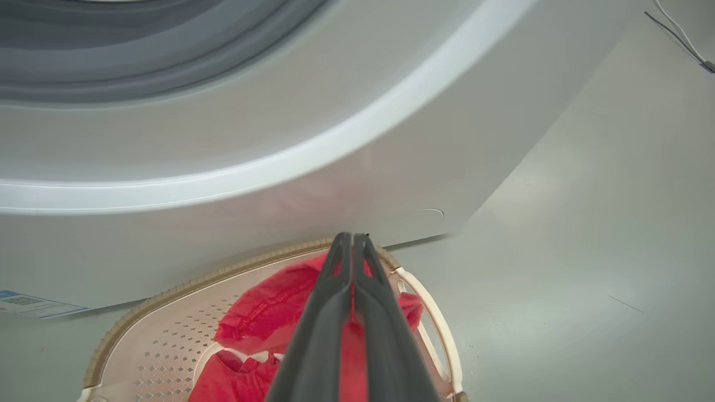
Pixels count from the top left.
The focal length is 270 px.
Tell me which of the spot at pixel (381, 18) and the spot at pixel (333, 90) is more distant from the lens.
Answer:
spot at pixel (333, 90)
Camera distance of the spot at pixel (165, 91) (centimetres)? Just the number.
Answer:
15.1
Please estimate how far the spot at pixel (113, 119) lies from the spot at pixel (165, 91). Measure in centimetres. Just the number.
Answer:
3.8
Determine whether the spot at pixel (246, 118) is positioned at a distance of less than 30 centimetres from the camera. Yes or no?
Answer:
Yes.
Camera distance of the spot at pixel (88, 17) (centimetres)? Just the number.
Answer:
11.5
